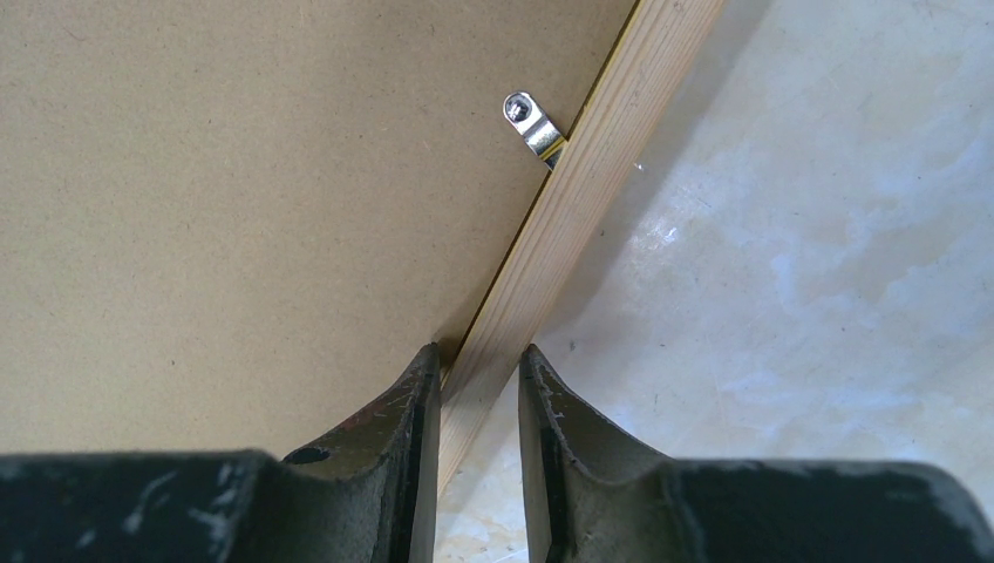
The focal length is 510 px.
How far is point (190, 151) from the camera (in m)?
0.138
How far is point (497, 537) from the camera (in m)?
0.188
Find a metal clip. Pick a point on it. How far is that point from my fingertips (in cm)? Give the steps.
Where the fingertips would meet: pixel (483, 355), depth ≈ 14.9 cm
Metal clip: pixel (526, 116), depth ≈ 12.3 cm
Ahead = object depth − fingertip depth = 12.3 − 14.9 = -2.6 cm
Right of the fingertips ≈ 1.1 cm
Down from the fingertips ≈ -6.1 cm
Straight-line distance = √(ahead² + right² + down²) = √((-2.6)² + 1.1² + (-6.1)²) = 6.7 cm
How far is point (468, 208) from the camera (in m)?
0.134
